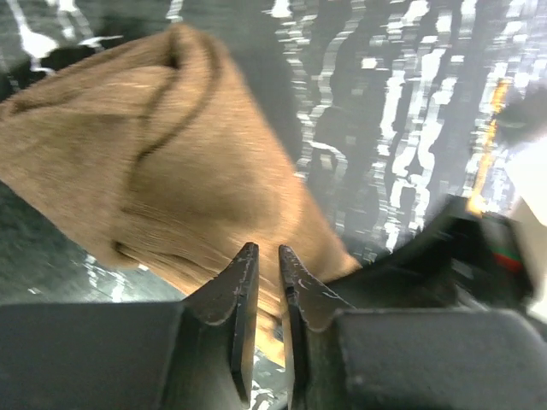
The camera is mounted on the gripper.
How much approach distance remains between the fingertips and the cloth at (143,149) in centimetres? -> 0.9
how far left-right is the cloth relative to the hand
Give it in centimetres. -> left: 4.4
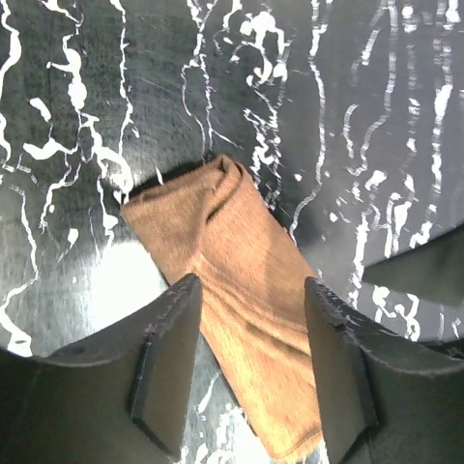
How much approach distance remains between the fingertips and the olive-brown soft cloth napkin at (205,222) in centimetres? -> 6.6
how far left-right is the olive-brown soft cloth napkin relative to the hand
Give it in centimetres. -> left: 3.0
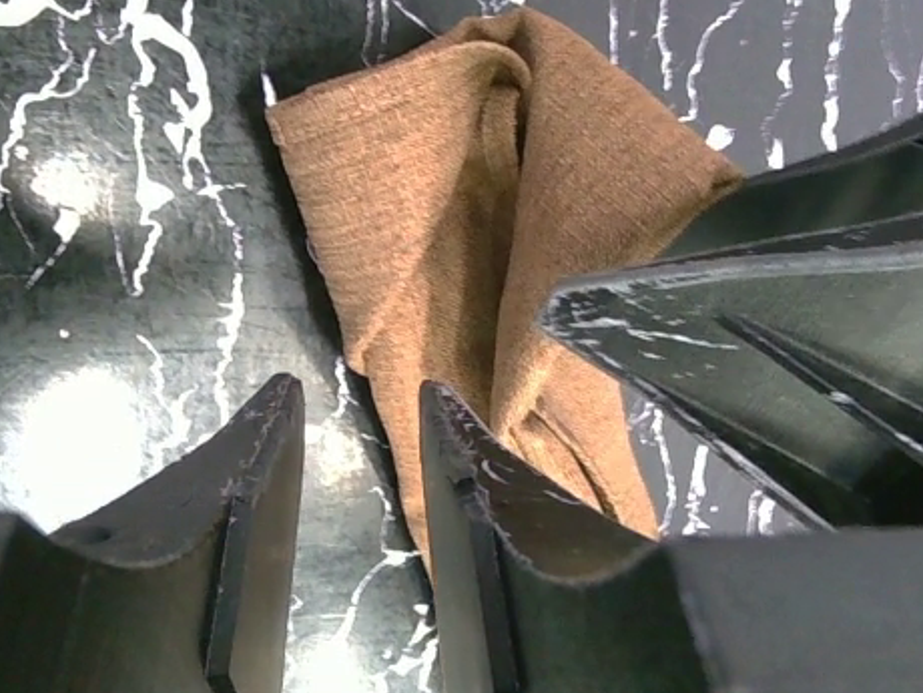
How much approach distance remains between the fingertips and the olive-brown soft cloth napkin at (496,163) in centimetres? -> 8.3
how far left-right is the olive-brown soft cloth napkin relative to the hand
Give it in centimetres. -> right: 3.4
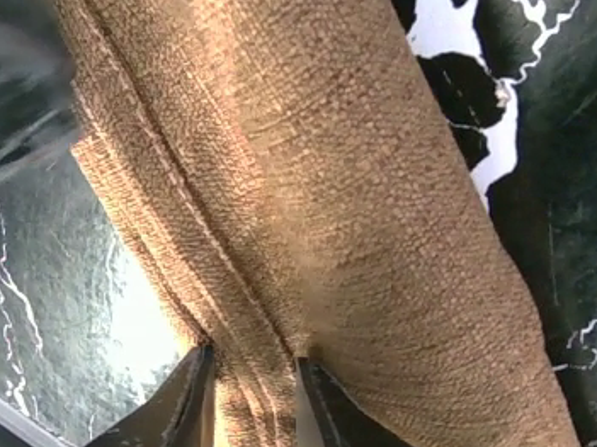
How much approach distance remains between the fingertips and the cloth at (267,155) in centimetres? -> 0.6
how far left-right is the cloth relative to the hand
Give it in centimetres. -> right: 0.3
